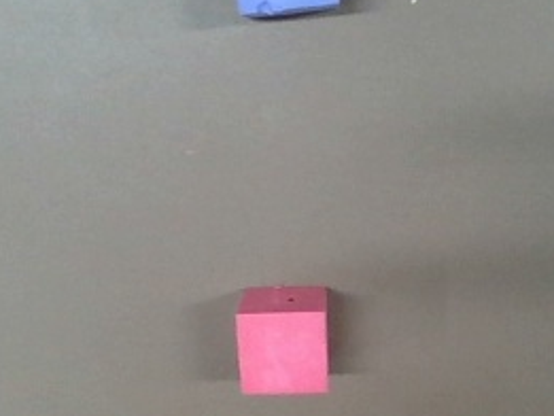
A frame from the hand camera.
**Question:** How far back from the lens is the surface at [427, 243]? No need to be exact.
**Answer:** 59 centimeters

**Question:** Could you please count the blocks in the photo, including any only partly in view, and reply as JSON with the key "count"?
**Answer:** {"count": 2}

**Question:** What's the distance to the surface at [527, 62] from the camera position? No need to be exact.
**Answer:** 56 centimeters

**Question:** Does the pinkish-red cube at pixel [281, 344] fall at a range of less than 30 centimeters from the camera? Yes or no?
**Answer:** no

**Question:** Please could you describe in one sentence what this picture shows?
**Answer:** A pink cube sits on a plain grey-brown surface near the bottom of the picture, with part of a blue block visible at the top edge.

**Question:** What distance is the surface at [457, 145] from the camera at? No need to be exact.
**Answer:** 58 centimeters

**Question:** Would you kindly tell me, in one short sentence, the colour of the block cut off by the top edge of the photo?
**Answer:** It is blue.

